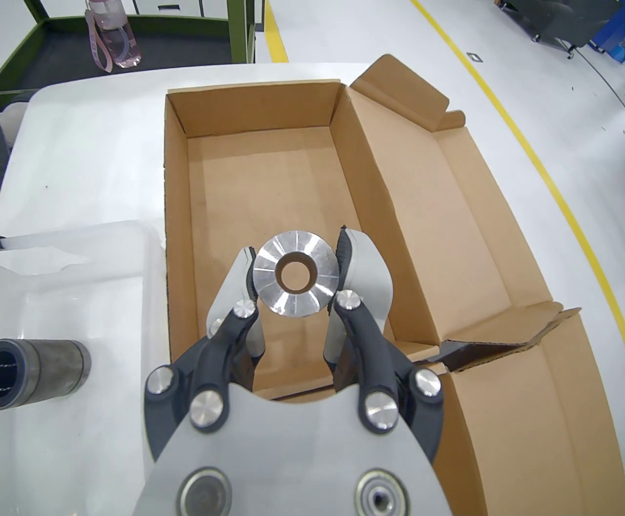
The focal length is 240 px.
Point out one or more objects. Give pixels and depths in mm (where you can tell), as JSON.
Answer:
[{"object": "cardboard box", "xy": [262, 185], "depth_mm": 298}, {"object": "machined metal ring", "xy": [273, 289]}]

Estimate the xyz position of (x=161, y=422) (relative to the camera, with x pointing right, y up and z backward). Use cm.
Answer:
(-3.9, -4.7, -6.1)

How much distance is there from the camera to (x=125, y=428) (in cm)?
20.3

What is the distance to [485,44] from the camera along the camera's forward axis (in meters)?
1.769

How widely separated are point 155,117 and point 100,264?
23.2 cm

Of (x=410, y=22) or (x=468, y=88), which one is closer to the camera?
(x=468, y=88)

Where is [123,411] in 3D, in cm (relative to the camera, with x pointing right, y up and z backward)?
(-17.1, -15.3, -20.7)

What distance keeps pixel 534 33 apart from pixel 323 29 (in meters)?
2.411

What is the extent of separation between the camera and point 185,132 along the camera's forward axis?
0.986 ft

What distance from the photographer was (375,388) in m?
0.062

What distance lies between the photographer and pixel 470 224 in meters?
0.329

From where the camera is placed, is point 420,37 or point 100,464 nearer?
point 100,464

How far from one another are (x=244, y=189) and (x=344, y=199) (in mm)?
128

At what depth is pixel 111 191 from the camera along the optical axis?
0.281 m

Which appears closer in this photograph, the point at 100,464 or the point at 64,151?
the point at 100,464

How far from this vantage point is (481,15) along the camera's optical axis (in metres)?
2.010

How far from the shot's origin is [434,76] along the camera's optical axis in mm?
1438

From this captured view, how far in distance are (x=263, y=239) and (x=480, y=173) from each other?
14.48 inches
